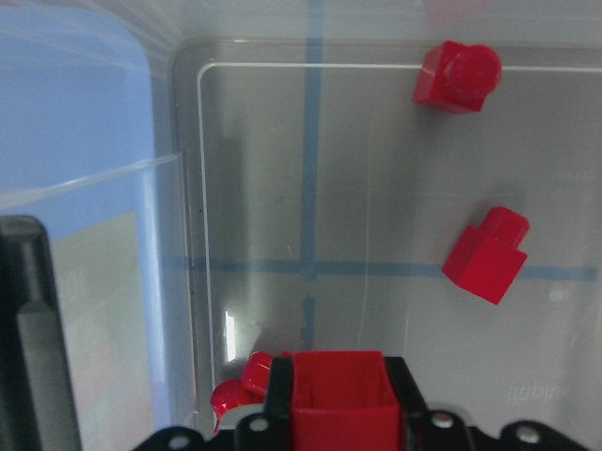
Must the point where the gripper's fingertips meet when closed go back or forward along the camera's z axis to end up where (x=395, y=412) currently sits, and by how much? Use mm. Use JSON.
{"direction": "back", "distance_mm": 46}

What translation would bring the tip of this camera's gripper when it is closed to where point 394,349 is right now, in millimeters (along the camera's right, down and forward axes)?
(53, 31, 155)

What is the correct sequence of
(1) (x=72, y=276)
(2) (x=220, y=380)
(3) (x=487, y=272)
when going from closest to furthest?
1. (1) (x=72, y=276)
2. (3) (x=487, y=272)
3. (2) (x=220, y=380)

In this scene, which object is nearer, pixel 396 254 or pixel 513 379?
pixel 396 254

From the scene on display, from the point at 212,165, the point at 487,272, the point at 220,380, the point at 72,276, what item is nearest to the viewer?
the point at 72,276

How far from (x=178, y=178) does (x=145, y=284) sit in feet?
0.235

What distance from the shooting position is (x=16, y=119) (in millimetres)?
174

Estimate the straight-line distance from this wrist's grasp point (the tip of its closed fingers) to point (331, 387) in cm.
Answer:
2.5

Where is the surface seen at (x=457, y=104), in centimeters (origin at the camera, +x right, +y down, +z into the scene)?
(8.5, -6.8, 24.0)

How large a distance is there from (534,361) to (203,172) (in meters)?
0.272

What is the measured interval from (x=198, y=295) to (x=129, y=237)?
8.2 centimetres

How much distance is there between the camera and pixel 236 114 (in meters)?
0.276

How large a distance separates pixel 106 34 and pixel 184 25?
55 millimetres

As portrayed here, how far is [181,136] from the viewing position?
28.0cm

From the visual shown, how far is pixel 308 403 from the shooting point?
128 millimetres

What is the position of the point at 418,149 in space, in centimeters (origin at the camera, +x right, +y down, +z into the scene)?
(7.4, -5.0, 28.2)

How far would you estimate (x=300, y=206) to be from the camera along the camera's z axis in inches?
11.43

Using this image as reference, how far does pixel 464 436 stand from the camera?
0.103m

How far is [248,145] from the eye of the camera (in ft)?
0.922

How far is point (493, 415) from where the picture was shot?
32.8 centimetres

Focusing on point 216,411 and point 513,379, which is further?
point 513,379

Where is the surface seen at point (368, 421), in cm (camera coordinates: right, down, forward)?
(1.7, 5.0, 11.3)

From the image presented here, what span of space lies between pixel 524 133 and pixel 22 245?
0.278 m

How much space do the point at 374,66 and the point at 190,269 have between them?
179mm

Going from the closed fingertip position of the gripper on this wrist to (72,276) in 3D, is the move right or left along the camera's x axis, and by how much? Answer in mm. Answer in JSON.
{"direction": "left", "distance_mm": 115}

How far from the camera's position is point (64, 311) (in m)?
0.187

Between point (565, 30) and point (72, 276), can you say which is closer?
point (72, 276)
